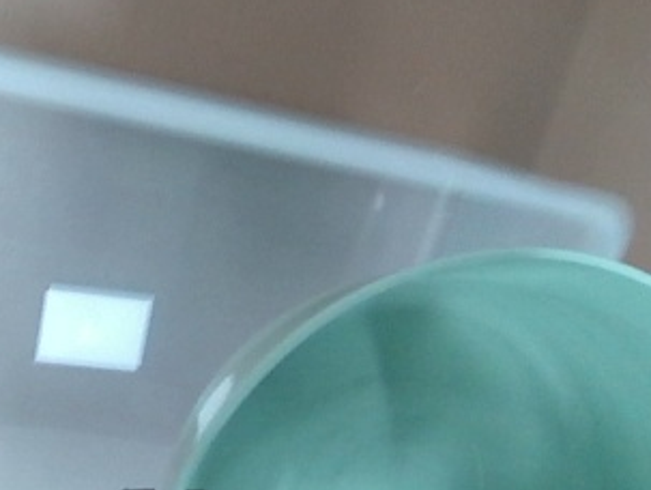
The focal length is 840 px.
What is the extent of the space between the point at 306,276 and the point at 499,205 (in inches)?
3.51

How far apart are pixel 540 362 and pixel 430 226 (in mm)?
167

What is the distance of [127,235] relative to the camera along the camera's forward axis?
33.3 cm

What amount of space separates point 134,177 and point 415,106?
0.396ft

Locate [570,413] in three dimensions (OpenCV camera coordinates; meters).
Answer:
(0.059, 0.041, 0.214)

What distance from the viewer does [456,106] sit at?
359mm

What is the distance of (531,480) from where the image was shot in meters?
0.22

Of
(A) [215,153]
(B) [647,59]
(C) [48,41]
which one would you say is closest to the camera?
(C) [48,41]

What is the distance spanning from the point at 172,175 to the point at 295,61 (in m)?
0.07

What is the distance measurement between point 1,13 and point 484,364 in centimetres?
21.2

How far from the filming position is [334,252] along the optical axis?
0.36 m

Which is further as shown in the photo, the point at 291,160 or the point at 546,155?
the point at 546,155

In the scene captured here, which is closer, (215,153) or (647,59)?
(215,153)

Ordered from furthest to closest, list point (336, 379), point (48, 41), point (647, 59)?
point (647, 59) > point (48, 41) > point (336, 379)

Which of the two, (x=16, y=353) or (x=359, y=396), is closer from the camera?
(x=359, y=396)

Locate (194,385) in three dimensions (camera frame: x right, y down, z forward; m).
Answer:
(-0.058, 0.062, 0.365)

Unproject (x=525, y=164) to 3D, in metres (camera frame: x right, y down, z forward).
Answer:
(0.086, -0.035, 0.378)

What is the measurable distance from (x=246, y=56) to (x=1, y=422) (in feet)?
0.61

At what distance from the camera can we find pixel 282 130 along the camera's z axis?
0.34 meters

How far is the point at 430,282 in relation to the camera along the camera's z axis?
195 millimetres

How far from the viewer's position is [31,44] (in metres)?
0.30

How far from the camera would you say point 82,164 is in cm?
31.8

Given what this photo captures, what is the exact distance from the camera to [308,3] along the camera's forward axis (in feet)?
1.07
